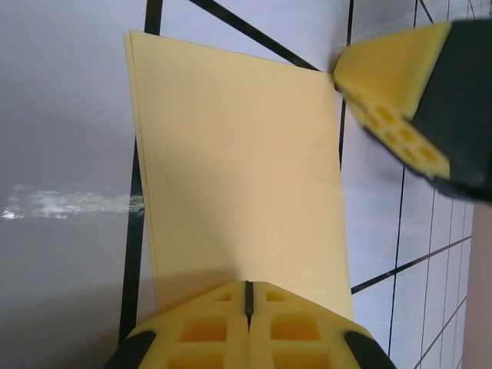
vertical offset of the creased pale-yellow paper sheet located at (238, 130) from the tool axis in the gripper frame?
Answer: 0.046 m up
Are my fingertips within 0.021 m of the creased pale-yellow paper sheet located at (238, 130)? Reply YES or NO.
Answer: NO
